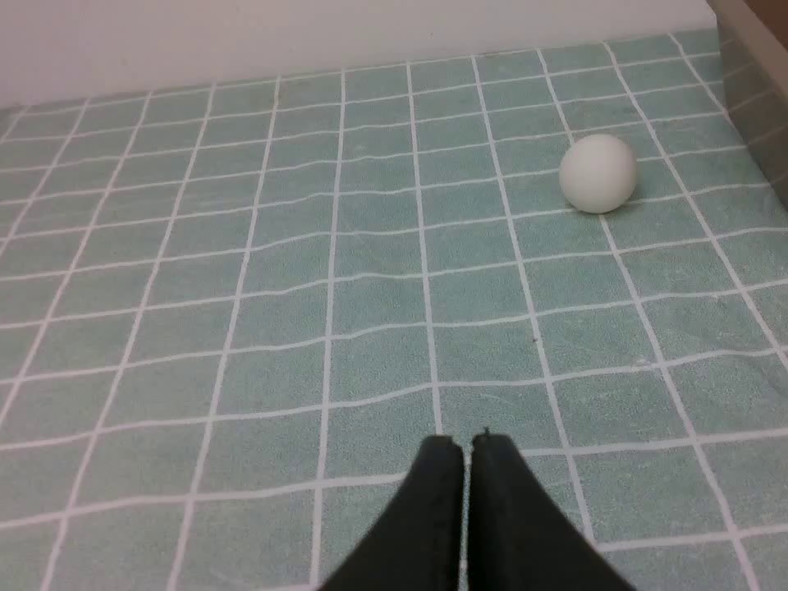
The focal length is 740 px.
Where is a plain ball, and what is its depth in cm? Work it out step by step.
Location: (597, 167)
Opposite edges: (597, 135), (597, 213)
Size in pixels = 213 − 135 = 78 px
True size ≈ 4.0 cm
Distance = focal length × true size / size in pixels = 740 × 4.0 / 78 = 37.9 cm
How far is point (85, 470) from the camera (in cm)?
29.8
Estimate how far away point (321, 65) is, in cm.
55.9
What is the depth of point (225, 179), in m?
0.455
